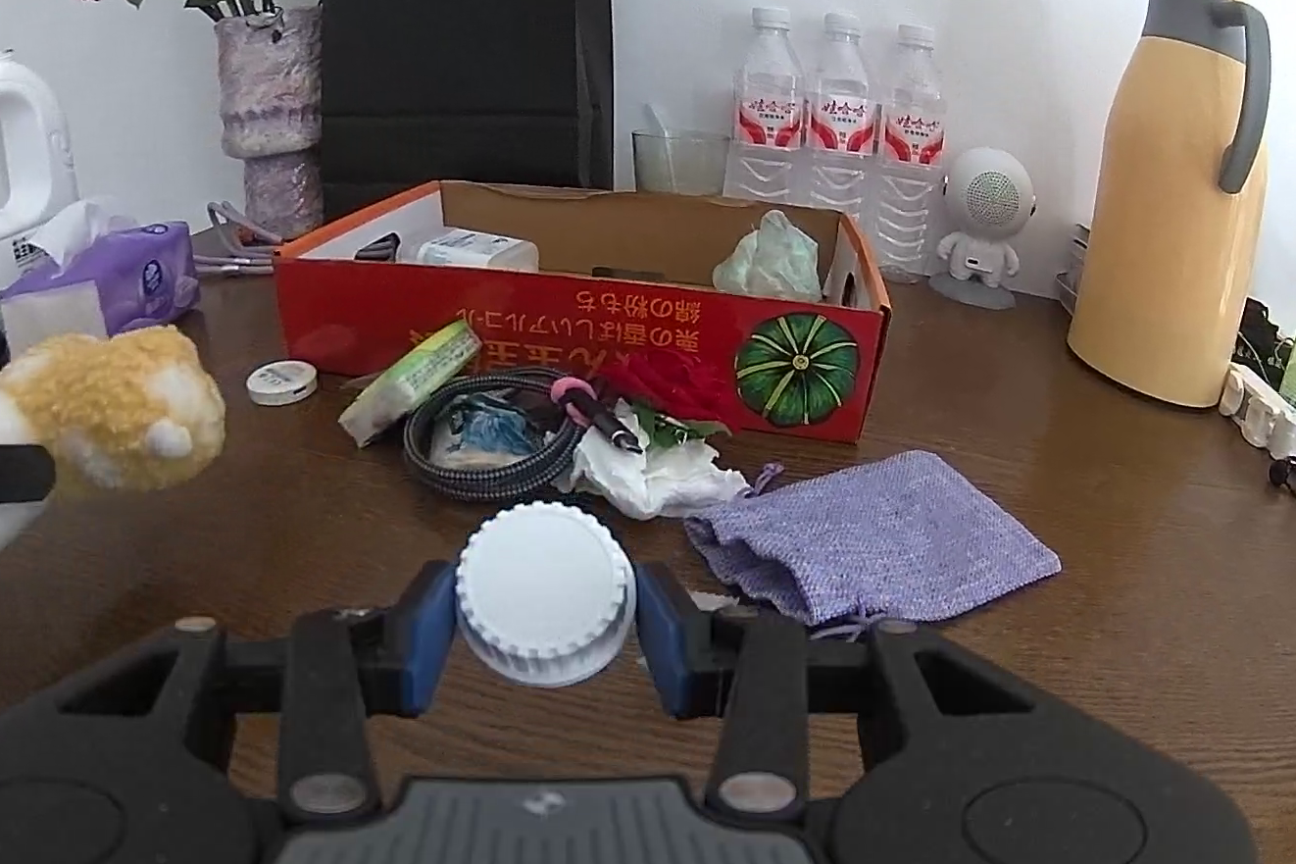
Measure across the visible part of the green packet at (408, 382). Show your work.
Physical size ≈ 8.0 cm
Edge pixels: (346, 432), (474, 331)
Size in pixels = √((474 − 346)² + (432 − 331)²) = 163 px
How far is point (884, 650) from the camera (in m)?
0.080
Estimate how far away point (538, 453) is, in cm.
29.1
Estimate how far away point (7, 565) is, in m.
0.249
